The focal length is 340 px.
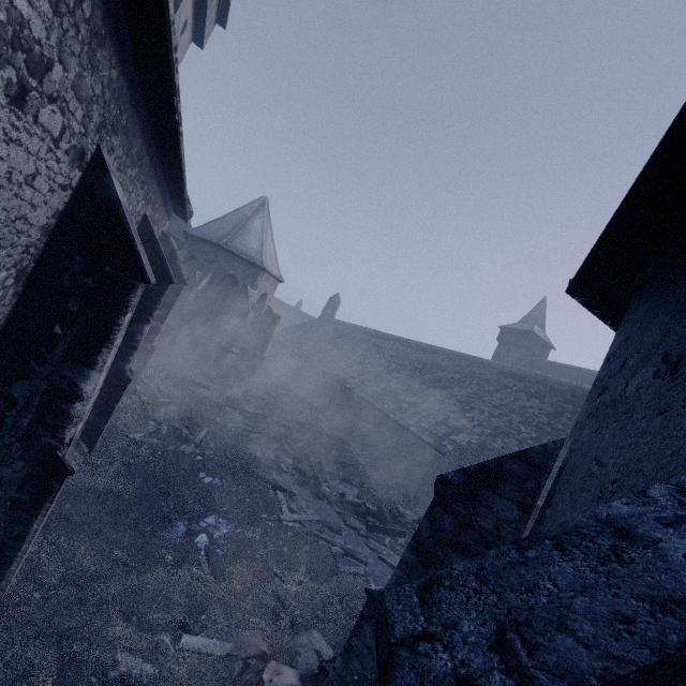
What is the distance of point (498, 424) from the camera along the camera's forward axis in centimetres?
1703

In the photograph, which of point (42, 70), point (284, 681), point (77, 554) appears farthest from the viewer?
point (77, 554)

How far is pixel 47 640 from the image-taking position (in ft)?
13.7

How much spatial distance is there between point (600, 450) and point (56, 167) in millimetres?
5563

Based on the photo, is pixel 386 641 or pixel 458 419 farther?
pixel 458 419

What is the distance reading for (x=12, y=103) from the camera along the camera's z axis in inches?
89.7

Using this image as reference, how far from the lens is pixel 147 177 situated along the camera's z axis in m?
6.44

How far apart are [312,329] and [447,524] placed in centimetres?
4340

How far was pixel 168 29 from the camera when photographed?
2.96m

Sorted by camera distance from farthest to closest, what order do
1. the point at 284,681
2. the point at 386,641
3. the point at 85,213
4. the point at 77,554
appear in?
the point at 77,554 → the point at 284,681 → the point at 85,213 → the point at 386,641

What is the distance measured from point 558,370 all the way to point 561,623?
3707 centimetres

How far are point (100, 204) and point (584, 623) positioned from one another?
5136 millimetres

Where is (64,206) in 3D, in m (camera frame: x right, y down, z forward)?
(-3.03, -1.49, 3.74)

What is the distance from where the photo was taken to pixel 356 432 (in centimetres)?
2284

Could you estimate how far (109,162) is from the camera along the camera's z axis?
165 inches

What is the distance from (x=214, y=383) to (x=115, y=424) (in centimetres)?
976

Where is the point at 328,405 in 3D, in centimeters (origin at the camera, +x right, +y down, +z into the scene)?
(-116, 504, 2755)

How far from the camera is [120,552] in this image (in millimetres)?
5883

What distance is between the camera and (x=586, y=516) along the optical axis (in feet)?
5.35

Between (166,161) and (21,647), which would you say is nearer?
(21,647)

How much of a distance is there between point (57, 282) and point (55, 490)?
2.50 meters

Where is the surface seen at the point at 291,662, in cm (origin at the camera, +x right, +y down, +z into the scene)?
(-80, 493, 528)
